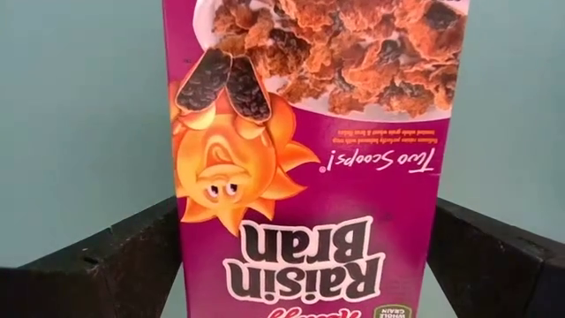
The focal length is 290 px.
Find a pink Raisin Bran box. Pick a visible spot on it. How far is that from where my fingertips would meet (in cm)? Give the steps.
Where the fingertips would meet: pixel (307, 209), depth ≈ 10.9 cm
Pink Raisin Bran box: pixel (312, 80), depth ≈ 6.6 cm
Ahead = object depth - fingertip depth = 6.6 - 10.9 = -4.3 cm
Right of the fingertips ≈ -0.3 cm
Down from the fingertips ≈ -3.7 cm
Distance = √(ahead² + right² + down²) = √((-4.3)² + (-0.3)² + (-3.7)²) = 5.7 cm
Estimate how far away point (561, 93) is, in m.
0.120
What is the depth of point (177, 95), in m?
0.067
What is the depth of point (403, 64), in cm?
6.6
